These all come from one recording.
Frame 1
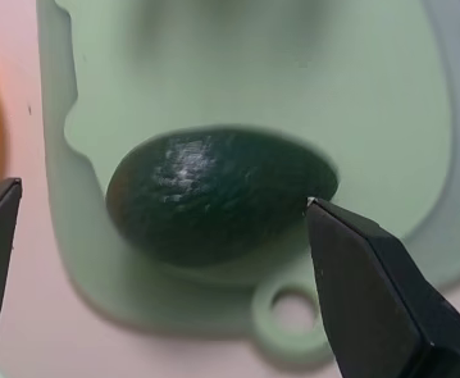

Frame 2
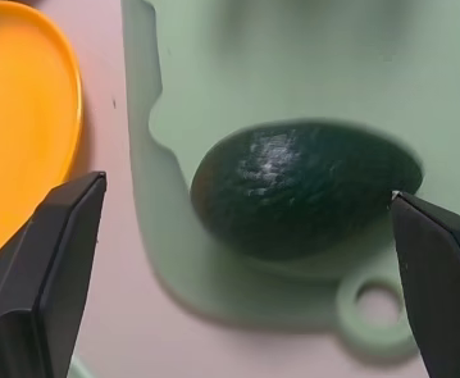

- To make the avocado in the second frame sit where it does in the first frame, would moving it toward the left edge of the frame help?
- Yes
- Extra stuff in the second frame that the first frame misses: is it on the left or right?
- Left
